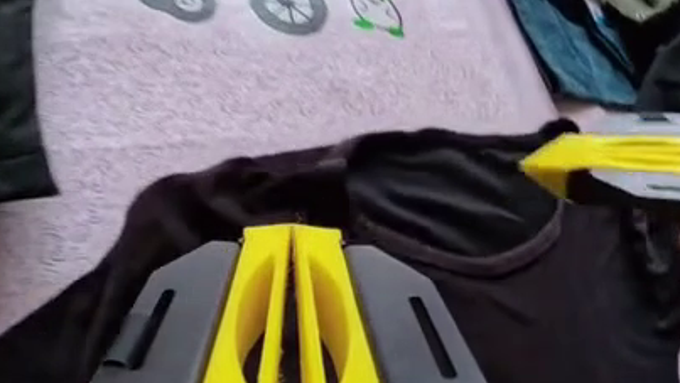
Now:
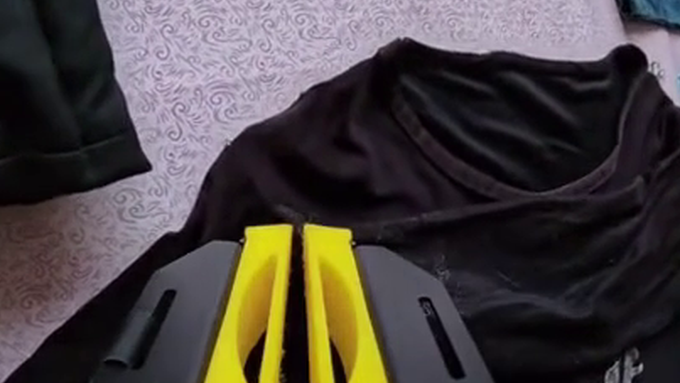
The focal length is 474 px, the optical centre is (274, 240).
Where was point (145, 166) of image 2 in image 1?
[53, 190]
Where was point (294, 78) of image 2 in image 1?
[214, 144]
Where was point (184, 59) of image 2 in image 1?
[113, 124]
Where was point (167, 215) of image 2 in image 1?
[85, 259]
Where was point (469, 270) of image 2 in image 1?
hidden
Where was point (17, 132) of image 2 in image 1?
out of view
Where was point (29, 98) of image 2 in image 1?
out of view
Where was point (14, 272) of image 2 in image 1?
out of view
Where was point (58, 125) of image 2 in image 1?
out of view
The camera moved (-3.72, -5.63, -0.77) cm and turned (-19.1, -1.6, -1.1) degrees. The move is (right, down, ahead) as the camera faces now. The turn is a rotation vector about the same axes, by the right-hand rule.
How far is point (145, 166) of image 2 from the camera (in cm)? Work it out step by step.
Match in image 1: (53, 190)
Lens distortion: too large to triangulate
Depth ~ 18.4 cm
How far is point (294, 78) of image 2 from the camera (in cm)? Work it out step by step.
Match in image 1: (214, 144)
Lens distortion: small
With the camera's turn undone = (214, 144) rotated by (19.1, 1.6, 1.1) degrees = (224, -40)
Disparity in y = -40 - 78 = -118 px
Pixels from centre = -40 - 240 = -280 px
Depth = (focal length * move down - pixels from centre * move ahead) / disparity = (474 * (-5.63) - (-280) * (-0.77)) / (-118) = (-2668.62 - 215.6) / (-118) = -2884.22 / (-118) = 24.4 cm
